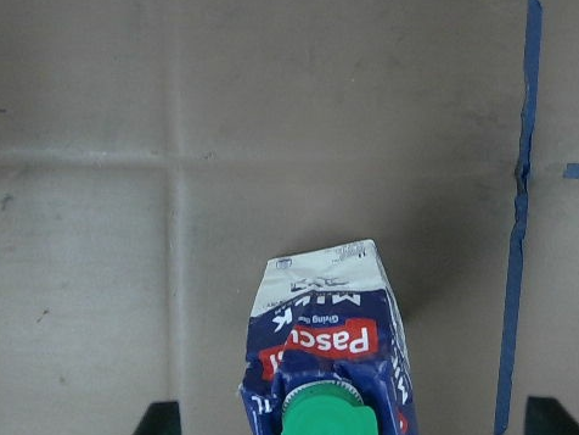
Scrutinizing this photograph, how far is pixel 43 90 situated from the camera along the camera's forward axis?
0.378 meters

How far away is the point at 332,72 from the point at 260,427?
9.22 inches

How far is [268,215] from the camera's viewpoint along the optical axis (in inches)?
15.18

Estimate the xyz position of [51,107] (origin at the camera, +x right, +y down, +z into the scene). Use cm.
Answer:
(-15.8, -7.3, 38.0)

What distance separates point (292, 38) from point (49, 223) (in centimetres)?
20.8

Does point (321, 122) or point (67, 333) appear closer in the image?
point (321, 122)

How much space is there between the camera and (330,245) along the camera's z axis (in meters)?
0.387

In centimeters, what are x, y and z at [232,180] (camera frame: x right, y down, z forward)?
(-3.8, -2.5, 38.3)

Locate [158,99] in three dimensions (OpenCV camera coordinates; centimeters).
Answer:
(-8.6, -7.8, 37.5)

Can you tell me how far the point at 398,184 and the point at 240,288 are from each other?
13.0 cm

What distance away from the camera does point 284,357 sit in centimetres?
22.1

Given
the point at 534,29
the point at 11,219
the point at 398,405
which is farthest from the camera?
the point at 11,219

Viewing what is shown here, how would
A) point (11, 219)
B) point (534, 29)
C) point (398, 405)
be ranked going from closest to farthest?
point (398, 405)
point (534, 29)
point (11, 219)

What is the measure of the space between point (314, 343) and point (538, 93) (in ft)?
0.785

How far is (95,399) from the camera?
417 mm

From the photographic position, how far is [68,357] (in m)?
0.412

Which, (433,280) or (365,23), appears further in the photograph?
(433,280)

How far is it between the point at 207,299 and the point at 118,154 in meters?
0.116

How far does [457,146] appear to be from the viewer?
370 mm

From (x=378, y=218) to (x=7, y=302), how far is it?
26.8cm

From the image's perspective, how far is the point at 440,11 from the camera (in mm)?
356

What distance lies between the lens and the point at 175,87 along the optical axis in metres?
0.373
